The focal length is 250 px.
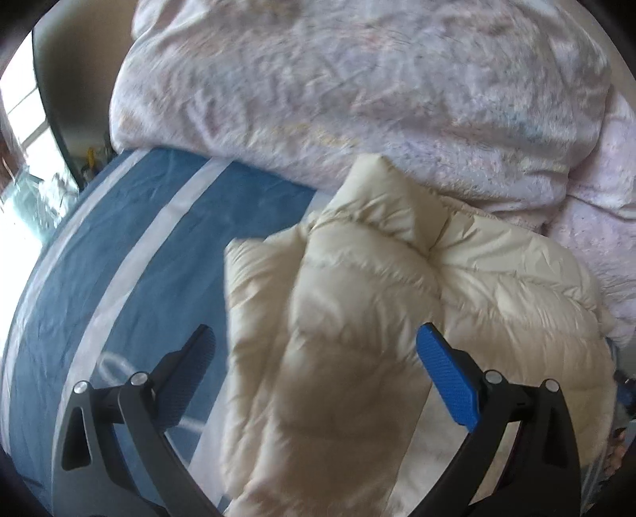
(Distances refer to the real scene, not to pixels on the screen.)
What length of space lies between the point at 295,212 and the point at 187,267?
0.109 meters

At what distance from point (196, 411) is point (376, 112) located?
0.272 metres

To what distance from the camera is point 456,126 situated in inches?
6.70

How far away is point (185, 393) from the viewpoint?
2.77 inches

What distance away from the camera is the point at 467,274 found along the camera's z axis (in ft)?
0.553

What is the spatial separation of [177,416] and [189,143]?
0.251m

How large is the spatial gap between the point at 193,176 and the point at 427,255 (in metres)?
0.242

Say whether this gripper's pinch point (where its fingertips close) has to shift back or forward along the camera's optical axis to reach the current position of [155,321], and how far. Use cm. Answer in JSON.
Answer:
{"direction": "forward", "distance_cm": 2.1}

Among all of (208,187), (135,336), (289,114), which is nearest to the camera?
(135,336)

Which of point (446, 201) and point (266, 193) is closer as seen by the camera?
point (446, 201)

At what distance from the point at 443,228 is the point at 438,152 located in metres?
0.074

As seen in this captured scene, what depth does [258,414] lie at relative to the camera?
10.6 centimetres

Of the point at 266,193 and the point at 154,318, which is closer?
the point at 154,318

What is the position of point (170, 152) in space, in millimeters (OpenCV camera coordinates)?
(-188, -136, 251)

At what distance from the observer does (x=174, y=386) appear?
65 millimetres

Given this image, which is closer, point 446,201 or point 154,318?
point 154,318

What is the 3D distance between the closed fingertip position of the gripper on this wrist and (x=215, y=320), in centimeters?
8.0

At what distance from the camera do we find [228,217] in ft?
0.692

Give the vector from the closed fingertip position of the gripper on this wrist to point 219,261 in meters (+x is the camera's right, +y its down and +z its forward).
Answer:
(-0.079, -0.032, 0.057)

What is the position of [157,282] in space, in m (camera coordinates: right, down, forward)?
(-0.130, 0.020, 0.167)

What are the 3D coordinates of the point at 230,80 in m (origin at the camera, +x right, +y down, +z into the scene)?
(-0.082, -0.167, 0.176)

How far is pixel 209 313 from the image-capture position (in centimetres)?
16.4

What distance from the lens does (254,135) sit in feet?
0.670

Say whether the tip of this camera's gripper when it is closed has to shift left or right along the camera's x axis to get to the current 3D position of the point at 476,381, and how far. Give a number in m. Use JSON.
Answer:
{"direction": "right", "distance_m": 0.054}

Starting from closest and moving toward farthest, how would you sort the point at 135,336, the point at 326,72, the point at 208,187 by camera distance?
the point at 135,336 < the point at 326,72 < the point at 208,187

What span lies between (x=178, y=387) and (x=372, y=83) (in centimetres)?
23.5

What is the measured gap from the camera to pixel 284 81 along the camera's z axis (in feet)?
0.572
